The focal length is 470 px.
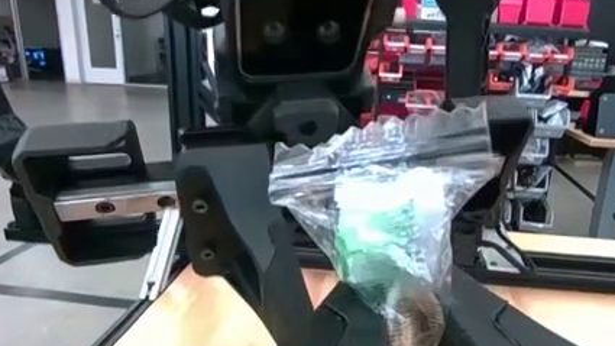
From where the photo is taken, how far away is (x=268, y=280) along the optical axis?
13.6 cm

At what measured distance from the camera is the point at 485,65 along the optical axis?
20.37 inches

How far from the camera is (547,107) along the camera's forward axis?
1.95 meters

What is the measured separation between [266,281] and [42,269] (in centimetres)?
252.2

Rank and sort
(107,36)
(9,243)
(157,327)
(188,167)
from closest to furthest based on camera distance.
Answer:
(188,167)
(157,327)
(9,243)
(107,36)

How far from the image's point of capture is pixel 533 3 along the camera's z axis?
189.4 cm

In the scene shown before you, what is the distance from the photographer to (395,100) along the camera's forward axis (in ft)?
7.21

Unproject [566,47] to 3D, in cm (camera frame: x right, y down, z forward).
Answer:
(111.0, -54.0, 191.6)

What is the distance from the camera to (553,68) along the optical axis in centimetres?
194.6

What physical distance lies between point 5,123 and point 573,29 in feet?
6.66

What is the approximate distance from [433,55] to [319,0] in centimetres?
205.9

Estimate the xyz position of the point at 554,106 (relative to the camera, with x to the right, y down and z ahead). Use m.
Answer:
(1.075, -0.290, 1.944)

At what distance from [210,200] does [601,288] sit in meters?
0.59

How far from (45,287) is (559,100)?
2.41 m

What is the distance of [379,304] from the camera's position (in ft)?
0.24

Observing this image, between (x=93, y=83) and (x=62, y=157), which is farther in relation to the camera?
(x=93, y=83)

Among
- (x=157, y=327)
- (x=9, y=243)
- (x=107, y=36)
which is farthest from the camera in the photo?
(x=107, y=36)

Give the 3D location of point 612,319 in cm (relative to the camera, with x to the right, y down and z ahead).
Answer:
(35.3, 16.9, 50.4)

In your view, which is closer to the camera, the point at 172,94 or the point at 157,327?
the point at 157,327

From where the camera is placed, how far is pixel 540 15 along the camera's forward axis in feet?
6.23

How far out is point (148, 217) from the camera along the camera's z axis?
19.2 cm

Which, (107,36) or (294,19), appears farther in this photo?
(107,36)

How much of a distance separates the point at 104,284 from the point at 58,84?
3.88m
